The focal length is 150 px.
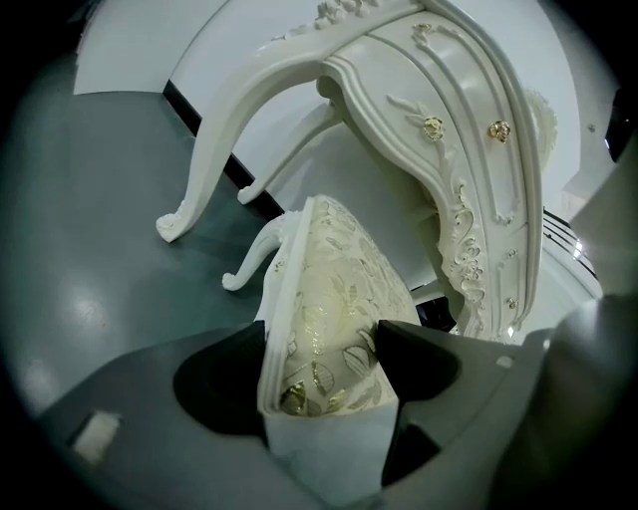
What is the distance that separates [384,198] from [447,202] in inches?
16.98

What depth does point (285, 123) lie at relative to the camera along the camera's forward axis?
46.5 cm

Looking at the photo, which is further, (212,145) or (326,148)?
(326,148)

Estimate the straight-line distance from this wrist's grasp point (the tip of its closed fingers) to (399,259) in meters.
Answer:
0.717

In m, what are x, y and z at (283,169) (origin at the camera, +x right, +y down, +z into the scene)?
(-0.159, -0.353, 0.581)

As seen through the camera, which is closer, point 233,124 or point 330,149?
point 233,124

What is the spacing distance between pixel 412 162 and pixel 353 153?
0.436 metres

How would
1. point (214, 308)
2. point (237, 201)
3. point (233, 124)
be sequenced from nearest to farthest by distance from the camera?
point (233, 124) < point (214, 308) < point (237, 201)

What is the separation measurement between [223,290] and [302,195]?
48.4 cm

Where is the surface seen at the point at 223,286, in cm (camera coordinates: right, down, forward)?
(-31.0, 10.7, 42.5)

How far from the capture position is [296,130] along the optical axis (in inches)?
16.33

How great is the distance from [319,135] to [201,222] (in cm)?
53.3

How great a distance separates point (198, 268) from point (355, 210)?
0.618 m

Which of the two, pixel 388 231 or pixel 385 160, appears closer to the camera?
pixel 385 160

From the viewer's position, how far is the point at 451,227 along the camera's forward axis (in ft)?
0.632

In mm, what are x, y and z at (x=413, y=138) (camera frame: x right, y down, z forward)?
(105, -131, 132)

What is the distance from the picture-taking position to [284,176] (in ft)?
1.957

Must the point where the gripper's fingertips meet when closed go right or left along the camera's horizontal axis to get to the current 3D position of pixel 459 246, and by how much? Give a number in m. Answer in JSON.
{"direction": "right", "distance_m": 0.225}

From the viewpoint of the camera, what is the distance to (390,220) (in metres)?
0.615

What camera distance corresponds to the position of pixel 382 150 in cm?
16.0

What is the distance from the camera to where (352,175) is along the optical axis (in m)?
0.547

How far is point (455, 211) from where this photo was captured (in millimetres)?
175

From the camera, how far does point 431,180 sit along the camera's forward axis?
161mm

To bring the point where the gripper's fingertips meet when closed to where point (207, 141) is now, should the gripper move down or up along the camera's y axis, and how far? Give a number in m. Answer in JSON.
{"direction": "up", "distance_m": 0.233}

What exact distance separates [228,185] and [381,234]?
2.466ft

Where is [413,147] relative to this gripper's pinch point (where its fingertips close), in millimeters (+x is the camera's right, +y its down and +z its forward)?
(100, -176, 29)

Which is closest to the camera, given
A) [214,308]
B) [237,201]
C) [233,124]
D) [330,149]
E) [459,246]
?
[233,124]
